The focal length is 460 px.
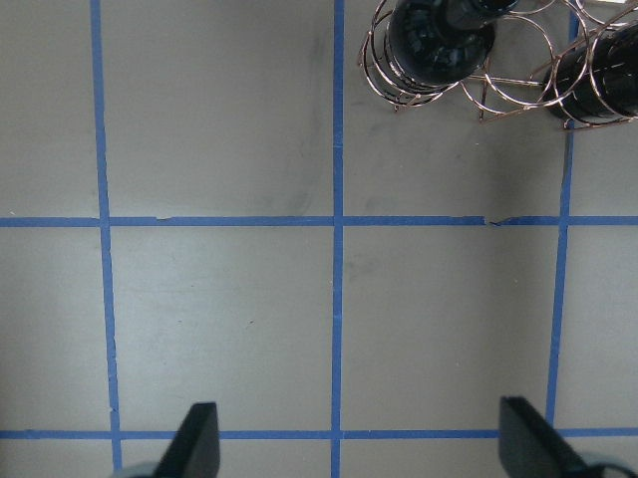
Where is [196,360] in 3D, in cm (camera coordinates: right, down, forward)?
(-13.9, 13.6, 50.0)

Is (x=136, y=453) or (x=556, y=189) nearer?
(x=556, y=189)

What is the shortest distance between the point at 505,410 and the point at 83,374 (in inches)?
19.36

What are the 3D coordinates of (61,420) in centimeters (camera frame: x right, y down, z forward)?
(-29.2, 20.5, 50.8)

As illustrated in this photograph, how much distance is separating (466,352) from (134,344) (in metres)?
0.360

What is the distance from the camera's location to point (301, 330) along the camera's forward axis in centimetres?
49.7

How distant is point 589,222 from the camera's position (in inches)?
19.07

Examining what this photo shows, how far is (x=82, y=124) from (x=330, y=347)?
1.136 feet

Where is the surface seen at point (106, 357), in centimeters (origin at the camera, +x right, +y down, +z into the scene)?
(-23.7, 13.1, 49.9)

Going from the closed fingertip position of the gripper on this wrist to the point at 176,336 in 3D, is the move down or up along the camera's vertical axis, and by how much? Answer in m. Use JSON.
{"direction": "down", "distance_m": 0.048}

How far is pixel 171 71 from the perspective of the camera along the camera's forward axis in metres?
0.463

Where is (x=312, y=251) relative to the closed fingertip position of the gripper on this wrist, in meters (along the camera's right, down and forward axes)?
(-0.024, -0.044, 0.327)

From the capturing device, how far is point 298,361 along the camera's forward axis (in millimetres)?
501

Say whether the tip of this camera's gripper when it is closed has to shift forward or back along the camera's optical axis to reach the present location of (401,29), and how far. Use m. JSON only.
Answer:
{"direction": "forward", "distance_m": 0.144}

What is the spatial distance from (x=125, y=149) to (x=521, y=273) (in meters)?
0.434

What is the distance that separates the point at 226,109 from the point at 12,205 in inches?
9.70

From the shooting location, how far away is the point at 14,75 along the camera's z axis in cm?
46.2

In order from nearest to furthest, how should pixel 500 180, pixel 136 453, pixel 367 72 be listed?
pixel 367 72 < pixel 500 180 < pixel 136 453

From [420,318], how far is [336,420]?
14.8 cm

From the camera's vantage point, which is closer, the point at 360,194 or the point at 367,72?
the point at 367,72

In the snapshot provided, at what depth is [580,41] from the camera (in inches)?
14.78

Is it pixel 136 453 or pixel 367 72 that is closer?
pixel 367 72

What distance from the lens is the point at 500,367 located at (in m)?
0.504

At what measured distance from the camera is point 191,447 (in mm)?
116

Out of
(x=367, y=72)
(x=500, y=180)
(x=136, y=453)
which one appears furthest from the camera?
(x=136, y=453)

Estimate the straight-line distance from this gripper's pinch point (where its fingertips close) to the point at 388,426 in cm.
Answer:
38.8

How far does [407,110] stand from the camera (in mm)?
468
